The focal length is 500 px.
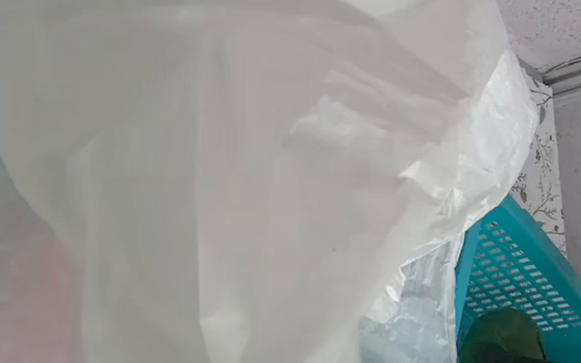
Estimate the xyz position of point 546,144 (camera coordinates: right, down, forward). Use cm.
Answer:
(35.5, -4.8, 71.4)

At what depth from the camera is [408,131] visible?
0.375ft

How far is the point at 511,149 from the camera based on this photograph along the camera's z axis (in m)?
0.13

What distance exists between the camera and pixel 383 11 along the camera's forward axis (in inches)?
4.76

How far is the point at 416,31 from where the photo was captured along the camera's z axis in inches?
4.79

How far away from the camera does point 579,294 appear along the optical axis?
488 mm

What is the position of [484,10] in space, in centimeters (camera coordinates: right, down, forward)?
(4.9, -4.1, 13.0)

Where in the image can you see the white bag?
(200, 95)

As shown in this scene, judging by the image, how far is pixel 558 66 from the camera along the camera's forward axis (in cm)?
75.1

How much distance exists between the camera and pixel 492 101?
4.91 inches

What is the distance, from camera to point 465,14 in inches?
5.00
